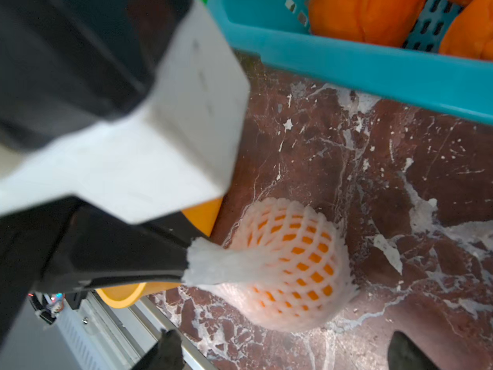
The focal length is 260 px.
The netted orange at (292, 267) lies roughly four centimetres from the fingertips.
